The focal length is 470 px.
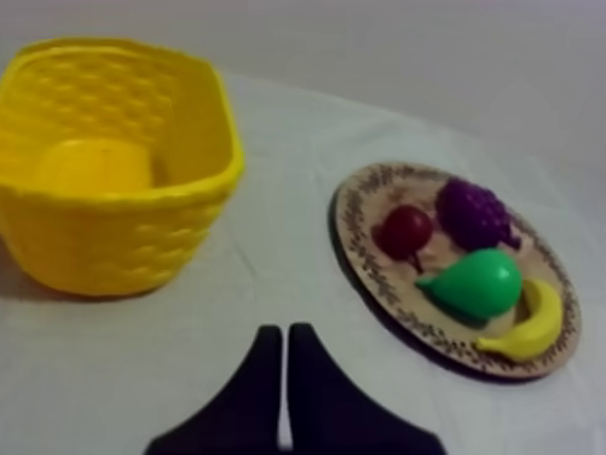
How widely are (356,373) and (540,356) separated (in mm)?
190

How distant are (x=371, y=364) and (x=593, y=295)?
344 millimetres

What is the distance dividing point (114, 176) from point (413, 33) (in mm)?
482

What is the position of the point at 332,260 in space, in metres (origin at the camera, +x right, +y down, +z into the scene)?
(0.026, 0.030, 0.427)

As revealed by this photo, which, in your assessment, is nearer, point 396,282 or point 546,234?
point 396,282

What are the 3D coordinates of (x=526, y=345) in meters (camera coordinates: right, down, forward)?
(0.195, 0.101, 0.363)

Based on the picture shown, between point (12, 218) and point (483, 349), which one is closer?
point (12, 218)

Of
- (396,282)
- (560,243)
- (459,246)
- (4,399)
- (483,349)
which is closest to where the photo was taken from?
(4,399)

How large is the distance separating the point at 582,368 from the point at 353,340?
0.840ft

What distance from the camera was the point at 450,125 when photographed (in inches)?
30.06

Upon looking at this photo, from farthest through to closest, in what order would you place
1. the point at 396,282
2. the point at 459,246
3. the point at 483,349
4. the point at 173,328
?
the point at 459,246, the point at 396,282, the point at 483,349, the point at 173,328

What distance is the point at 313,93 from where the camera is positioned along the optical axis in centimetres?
69.2

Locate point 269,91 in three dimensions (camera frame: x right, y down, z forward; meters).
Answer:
(-0.047, -0.196, 0.653)

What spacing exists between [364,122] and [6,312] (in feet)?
1.75

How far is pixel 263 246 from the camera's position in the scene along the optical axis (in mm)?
416

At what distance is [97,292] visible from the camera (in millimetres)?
309

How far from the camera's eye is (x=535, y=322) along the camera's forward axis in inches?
15.06

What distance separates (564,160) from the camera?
84.1 cm

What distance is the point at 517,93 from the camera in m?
0.74

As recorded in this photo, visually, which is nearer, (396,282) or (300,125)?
(396,282)

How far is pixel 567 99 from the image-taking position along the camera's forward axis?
754 millimetres

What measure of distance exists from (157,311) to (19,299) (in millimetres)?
107

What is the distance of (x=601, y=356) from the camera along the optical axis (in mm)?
422
